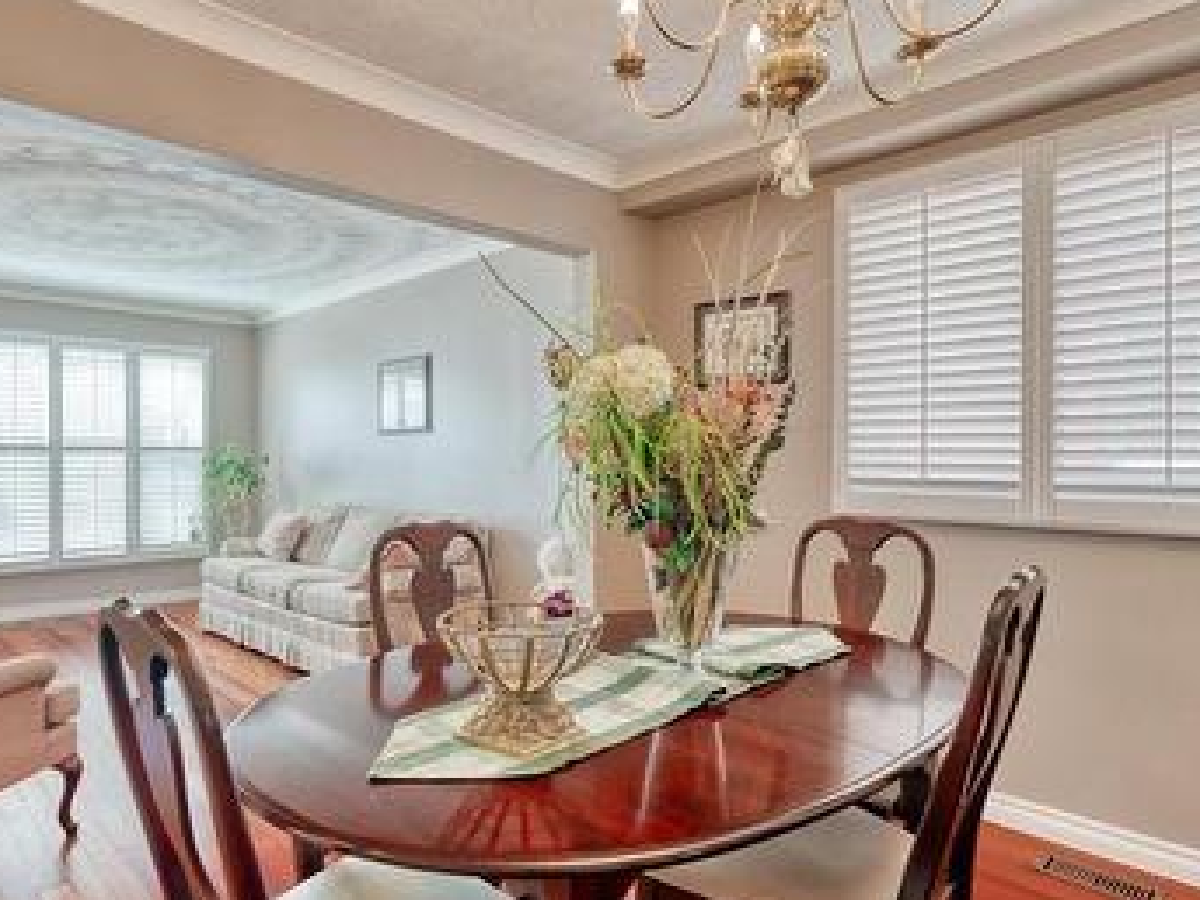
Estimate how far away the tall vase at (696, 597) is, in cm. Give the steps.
Endpoints: (646, 542), (697, 662)
Physical span ≈ 27.0 cm
Span in pixels = √((697 − 646)² + (662 − 542)²) = 130 px
Focal length ≈ 760 px
Depth = focal length × physical span / span in pixels = 760 × 27.0 / 130 = 157.8 cm
